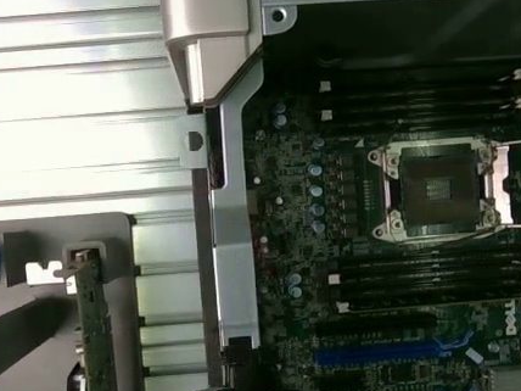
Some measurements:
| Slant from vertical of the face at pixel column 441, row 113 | 87 degrees |
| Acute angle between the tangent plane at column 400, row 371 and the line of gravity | 89 degrees |
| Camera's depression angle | 87 degrees |
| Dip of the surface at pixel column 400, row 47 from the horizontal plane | 90 degrees |
